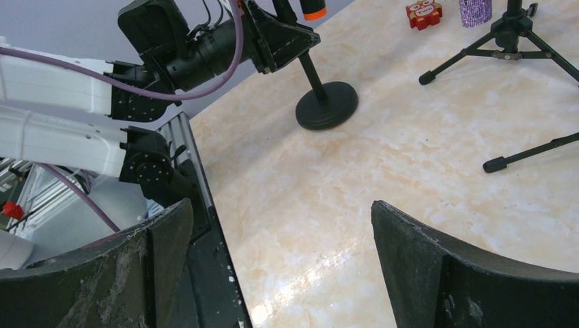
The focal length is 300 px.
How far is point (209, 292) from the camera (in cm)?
39.8
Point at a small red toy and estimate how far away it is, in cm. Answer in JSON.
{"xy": [420, 20], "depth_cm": 52.3}
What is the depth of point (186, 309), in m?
0.393
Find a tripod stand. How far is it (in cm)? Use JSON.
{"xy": [511, 27], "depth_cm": 35.6}
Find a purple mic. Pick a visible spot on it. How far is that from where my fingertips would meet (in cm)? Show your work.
Where the fingertips would meet: at (281, 206), depth ≈ 14.9 cm
Purple mic: at (475, 15), depth ≈ 40.0 cm
Forward = object depth - fingertip depth = 40.0 - 14.9 = 25.1 cm
Right of the fingertips ≈ 25.9 cm
Down from the fingertips ≈ -22.7 cm
Straight-line distance = sqrt(forward^2 + right^2 + down^2) = sqrt(25.1^2 + 25.9^2 + (-22.7)^2) = 42.6 cm
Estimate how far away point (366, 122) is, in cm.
45.8
